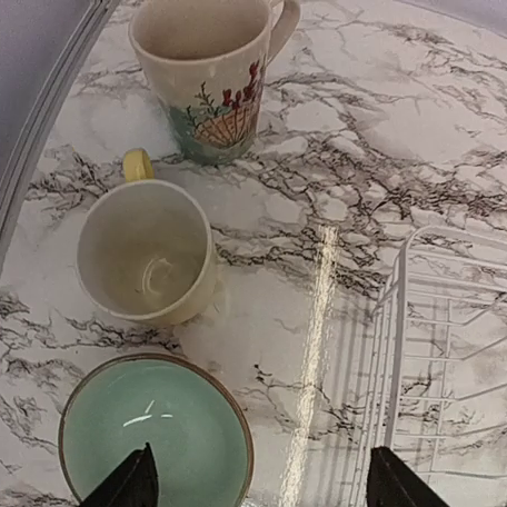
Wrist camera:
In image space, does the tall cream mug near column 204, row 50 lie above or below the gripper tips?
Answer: Above
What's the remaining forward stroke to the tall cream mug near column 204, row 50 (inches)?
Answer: 9.6in
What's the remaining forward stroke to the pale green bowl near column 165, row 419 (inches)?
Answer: 4.7in
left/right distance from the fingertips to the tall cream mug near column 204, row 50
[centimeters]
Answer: Left by 4.3cm
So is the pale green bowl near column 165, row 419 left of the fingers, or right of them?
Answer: Left
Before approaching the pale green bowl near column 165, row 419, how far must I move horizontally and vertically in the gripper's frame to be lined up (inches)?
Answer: Left by 2.6in, down by 4.3in
